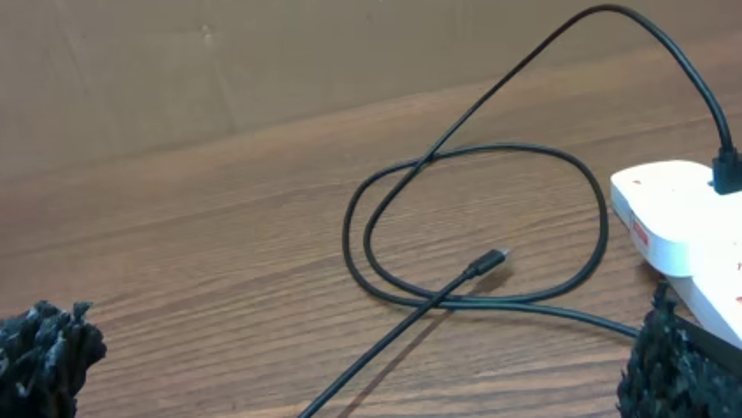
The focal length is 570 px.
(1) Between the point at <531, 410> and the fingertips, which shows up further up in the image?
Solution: The fingertips.
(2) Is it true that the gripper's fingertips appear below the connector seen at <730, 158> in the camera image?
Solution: Yes.
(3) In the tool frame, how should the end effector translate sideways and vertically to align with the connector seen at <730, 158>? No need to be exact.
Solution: 18 cm right, 6 cm down.
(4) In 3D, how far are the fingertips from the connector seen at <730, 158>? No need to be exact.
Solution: Around 26 cm.
